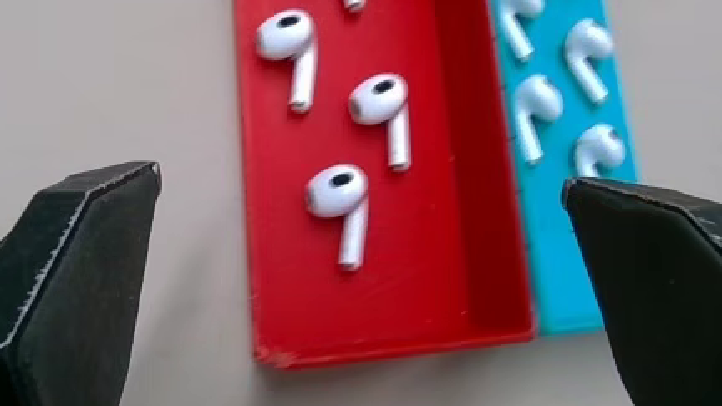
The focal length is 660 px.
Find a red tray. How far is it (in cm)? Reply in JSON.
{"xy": [440, 284], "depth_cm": 20.0}
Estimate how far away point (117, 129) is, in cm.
18.5
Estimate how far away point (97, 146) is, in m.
0.182
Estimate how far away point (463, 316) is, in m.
0.199
